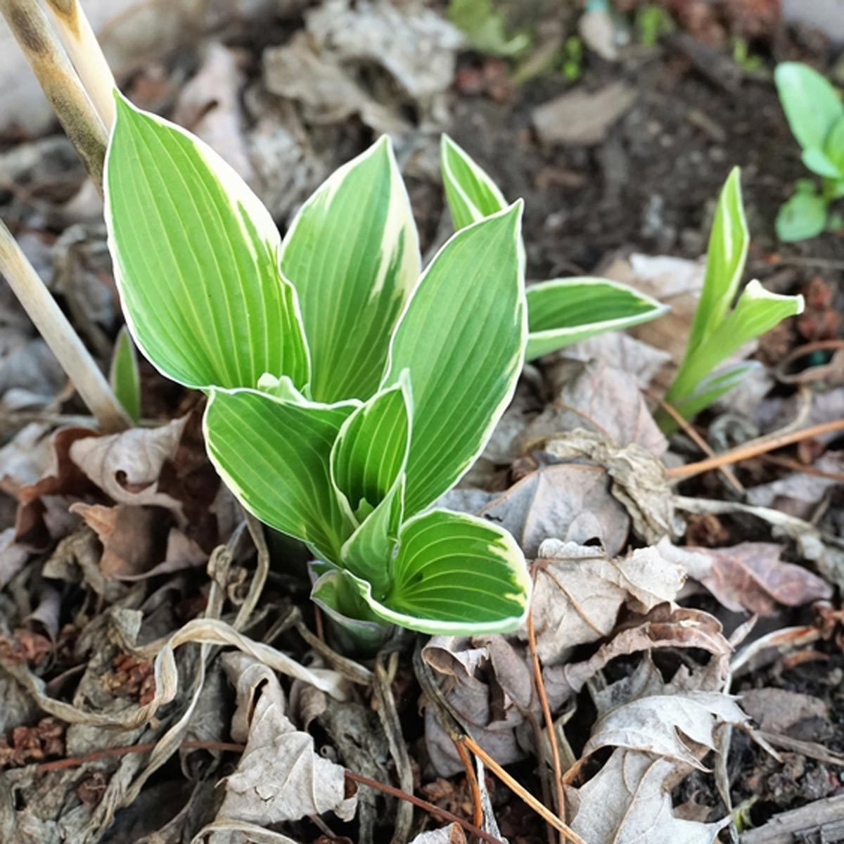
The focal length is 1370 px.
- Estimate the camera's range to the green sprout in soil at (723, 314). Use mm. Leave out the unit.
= 461
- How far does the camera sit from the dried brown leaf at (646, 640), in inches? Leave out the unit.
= 16.4
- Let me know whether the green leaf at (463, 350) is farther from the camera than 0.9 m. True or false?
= false
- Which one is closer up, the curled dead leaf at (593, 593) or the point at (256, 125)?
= curled dead leaf at (593, 593)
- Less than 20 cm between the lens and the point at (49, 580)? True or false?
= false
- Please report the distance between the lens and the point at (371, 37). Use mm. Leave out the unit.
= 593
